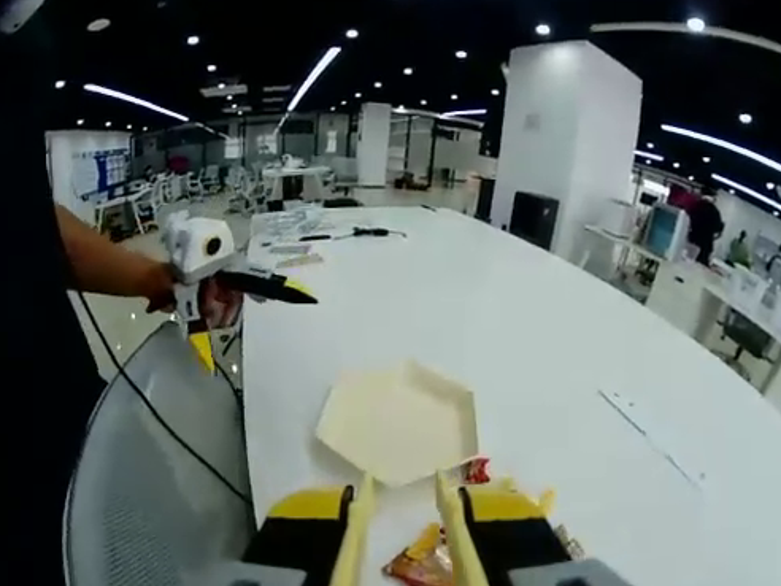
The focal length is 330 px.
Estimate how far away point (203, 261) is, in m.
0.327
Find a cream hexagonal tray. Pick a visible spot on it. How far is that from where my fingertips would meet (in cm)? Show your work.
Where the fingertips would meet: at (434, 476), depth ≈ 12.8 cm
Cream hexagonal tray: at (402, 423), depth ≈ 44.3 cm
Forward = object depth − fingertip depth = 44.3 − 12.8 = 31.5 cm
Right of the fingertips ≈ -1.8 cm
Down from the fingertips ≈ 5.7 cm
Total distance = √(forward² + right² + down²) = √(31.5² + (-1.8)² + 5.7²) = 32.1 cm
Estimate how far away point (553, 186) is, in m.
2.581
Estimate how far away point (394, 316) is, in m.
0.705
